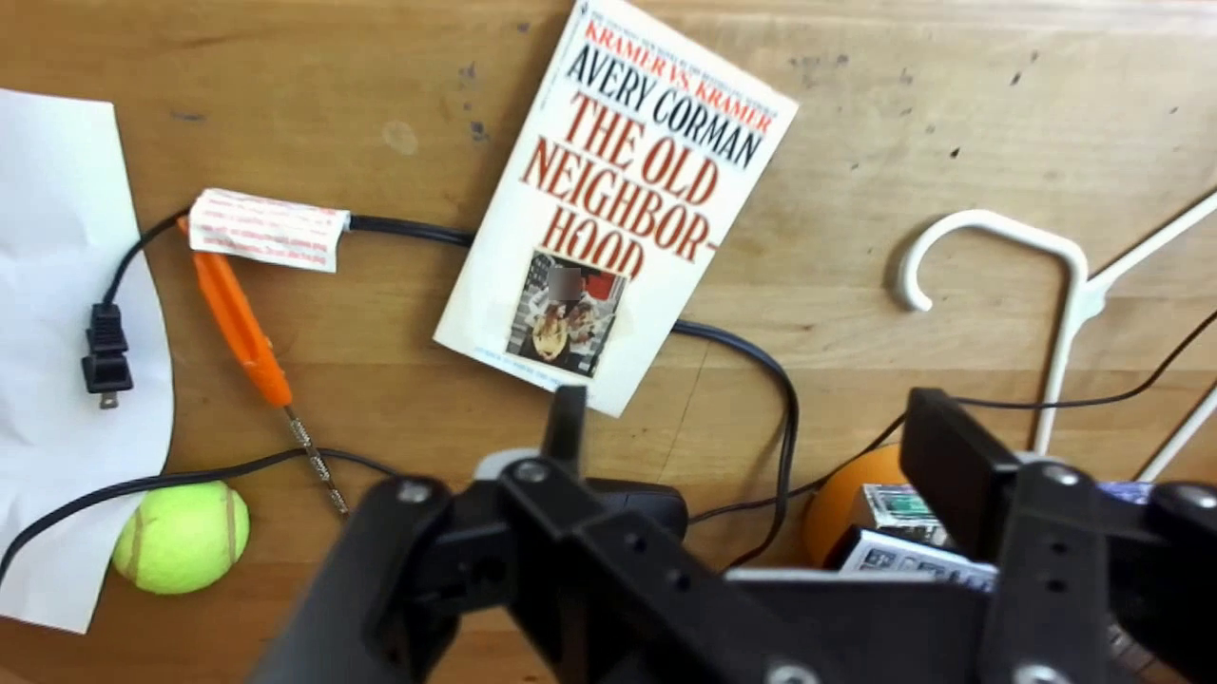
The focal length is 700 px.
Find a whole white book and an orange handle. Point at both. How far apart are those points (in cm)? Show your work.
Whole white book: pixel (623, 203), depth: about 32.8 cm
Orange handle: pixel (242, 327), depth: about 33.0 cm
Offset in the image plane: about 18.9 cm
Depth offset = 33.0 - 32.8 = 0.2 cm
Straight-line distance = sqrt(offset in the image plane^2 + depth offset^2) = sqrt(18.9^2 + 0.2^2) = 18.9 cm
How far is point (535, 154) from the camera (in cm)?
32.0
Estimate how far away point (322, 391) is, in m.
0.387
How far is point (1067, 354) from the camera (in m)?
0.402
